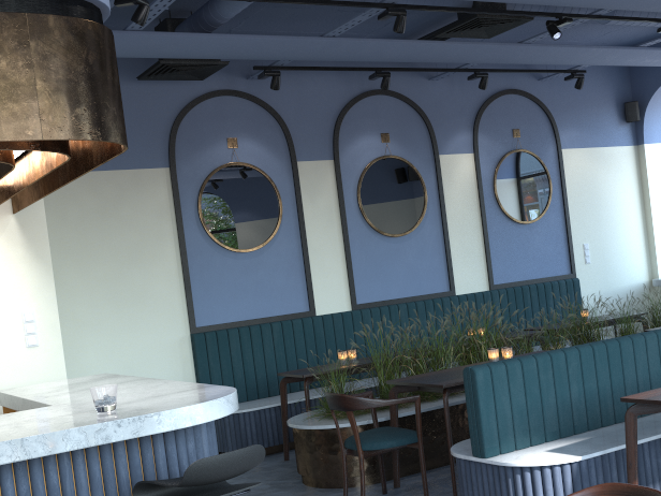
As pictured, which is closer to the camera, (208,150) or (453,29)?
(453,29)

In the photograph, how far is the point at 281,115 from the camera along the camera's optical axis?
943 cm

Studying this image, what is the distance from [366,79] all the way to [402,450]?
4429 mm

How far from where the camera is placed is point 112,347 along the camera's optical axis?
333 inches

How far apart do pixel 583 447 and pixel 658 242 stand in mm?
7292

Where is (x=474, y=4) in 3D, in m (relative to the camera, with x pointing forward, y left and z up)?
(7.91, -1.20, 2.01)

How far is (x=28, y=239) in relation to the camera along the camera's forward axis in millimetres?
6625

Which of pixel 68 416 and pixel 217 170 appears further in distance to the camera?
pixel 217 170

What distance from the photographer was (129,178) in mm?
8649

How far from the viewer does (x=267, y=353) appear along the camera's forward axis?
9058 mm

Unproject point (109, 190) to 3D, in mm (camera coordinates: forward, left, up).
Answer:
(8559, 1933, 499)

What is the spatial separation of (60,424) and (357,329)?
6.04 m

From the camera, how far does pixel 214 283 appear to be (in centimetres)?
894

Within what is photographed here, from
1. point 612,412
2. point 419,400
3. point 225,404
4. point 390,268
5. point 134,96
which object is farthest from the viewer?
point 390,268

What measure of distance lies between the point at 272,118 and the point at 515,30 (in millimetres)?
2909

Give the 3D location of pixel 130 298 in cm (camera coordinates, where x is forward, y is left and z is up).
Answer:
(856, 177, -46)

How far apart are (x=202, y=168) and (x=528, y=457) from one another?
16.3 ft

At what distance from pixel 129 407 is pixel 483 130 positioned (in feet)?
24.3

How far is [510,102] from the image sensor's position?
10832 millimetres

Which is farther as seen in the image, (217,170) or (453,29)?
(217,170)

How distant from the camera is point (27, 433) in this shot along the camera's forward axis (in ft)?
11.5

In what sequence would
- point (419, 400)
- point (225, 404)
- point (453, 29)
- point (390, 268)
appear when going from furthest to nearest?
point (390, 268) → point (453, 29) → point (419, 400) → point (225, 404)

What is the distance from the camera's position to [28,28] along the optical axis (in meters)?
3.86
